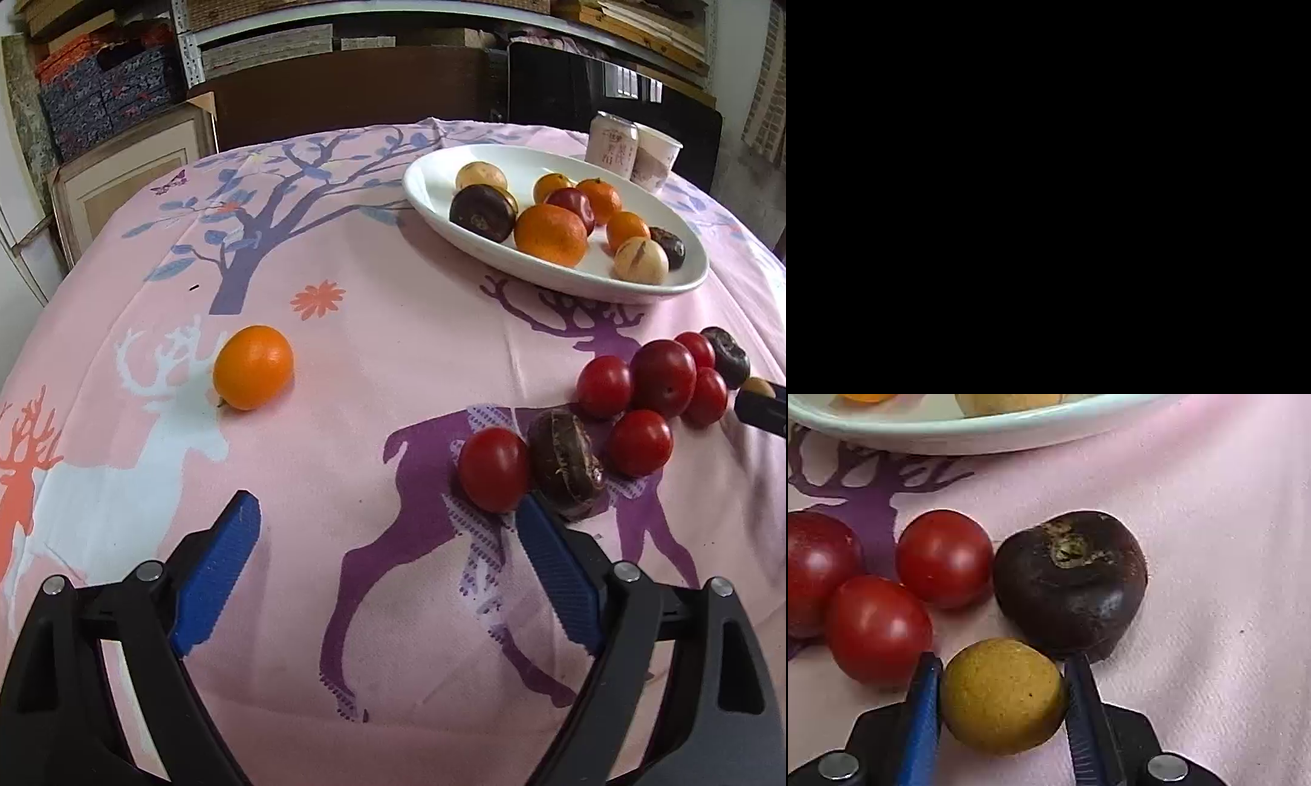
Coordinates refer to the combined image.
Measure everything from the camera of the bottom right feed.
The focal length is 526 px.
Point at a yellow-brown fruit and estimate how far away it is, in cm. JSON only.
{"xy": [1002, 695], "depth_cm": 11.1}
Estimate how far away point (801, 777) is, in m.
0.072
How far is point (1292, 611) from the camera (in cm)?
13.4
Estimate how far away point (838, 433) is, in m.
0.180
